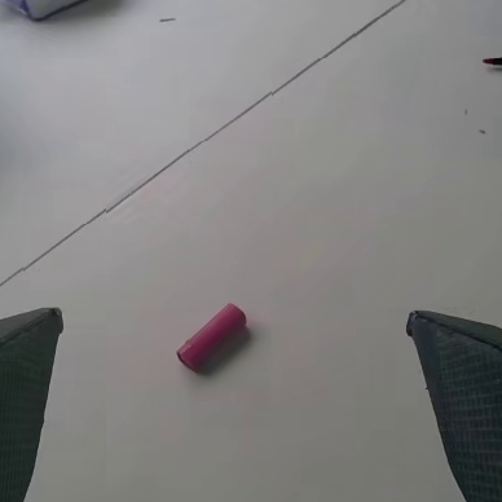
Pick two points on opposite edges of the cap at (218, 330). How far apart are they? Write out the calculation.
Physical size ≈ 3.4 cm
Opposite edges: (183, 364), (241, 309)
Apparent size = √((241 - 183)² + (364 - 309)²) = 80 px
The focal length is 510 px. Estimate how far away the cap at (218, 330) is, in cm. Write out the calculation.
Distance from the camera = focal length · physical size / apparent size = 510 · 3.4 / 80 = 21.7 cm
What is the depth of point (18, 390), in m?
0.078
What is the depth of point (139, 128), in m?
0.308
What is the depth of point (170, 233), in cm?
25.5
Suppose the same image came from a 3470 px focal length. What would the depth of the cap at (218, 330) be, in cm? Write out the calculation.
Distance from the camera = focal length · physical size / apparent size = 3470 · 3.4 / 80 = 147.5 cm
